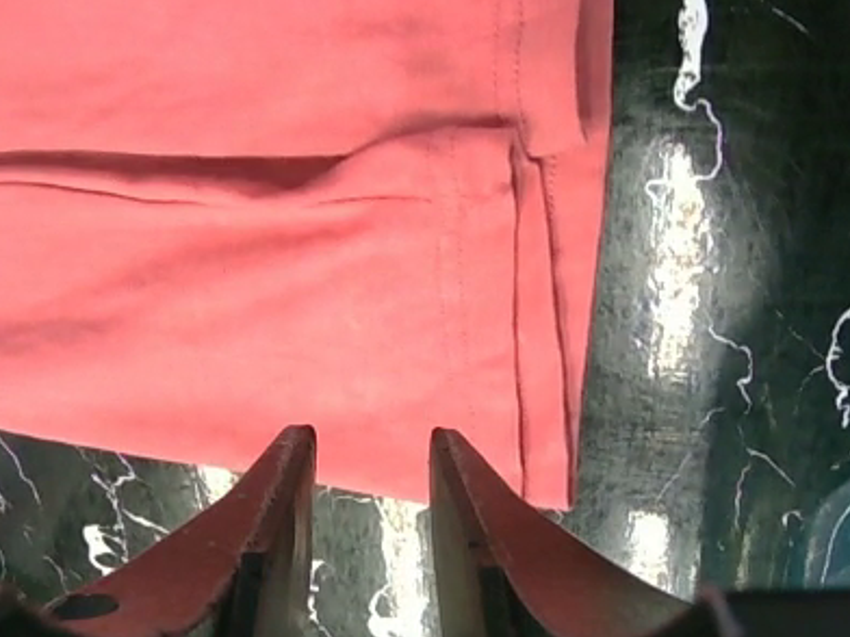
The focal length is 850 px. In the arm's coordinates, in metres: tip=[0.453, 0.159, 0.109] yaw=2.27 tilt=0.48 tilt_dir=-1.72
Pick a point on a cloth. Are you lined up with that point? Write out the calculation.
Cloth: pixel (161, 131)
Where the gripper would land: (482, 249)
Error right in the picture: about -0.095 m
Error up in the picture: about 0.022 m
Picture right, in the arm's axes = (cos(yaw), sin(yaw)) = (cos(2.27), sin(2.27)) = (-0.644, 0.765)
Picture up, in the arm's axes = (-sin(yaw), cos(yaw)) = (-0.765, -0.644)
Move = error right * picture right + error up * picture up = -0.095 * (-0.644, 0.765) + 0.022 * (-0.765, -0.644) = (0.044, -0.087) m
New position = tip + move = (0.453, 0.159) + (0.044, -0.087) = (0.497, 0.072) m
Length of the move = sqrt(0.044^2 + (-0.087)^2) = 0.097 m
Lined up (within 0.02 m)? 0.097 >= 0.02, so no
